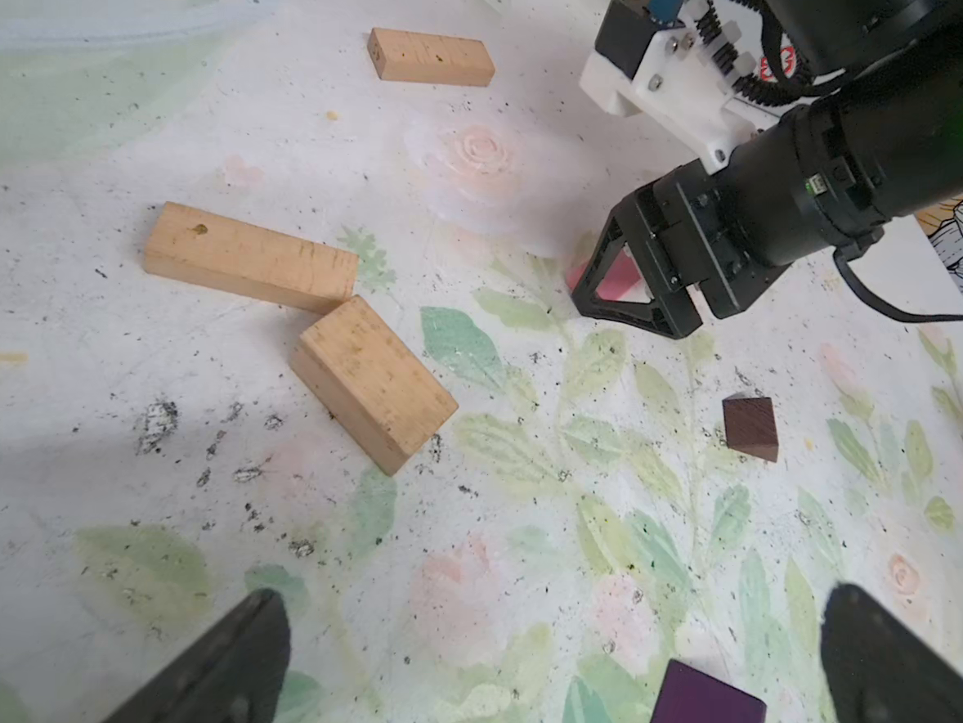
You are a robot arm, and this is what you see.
(1) Relative to the gripper, how far over to the left or right is the purple brick?
Solution: 0.063 m right, approximately.
(2) Before grasping, in my camera's picture, do I need to go up or down to point straight at the purple brick?
Solution: Go down to aim at the purple brick.
(3) Ignoring left-right and up-down, how far ahead of the fingers along the approach axis is the purple brick?
Solution: 0.071 m forward.
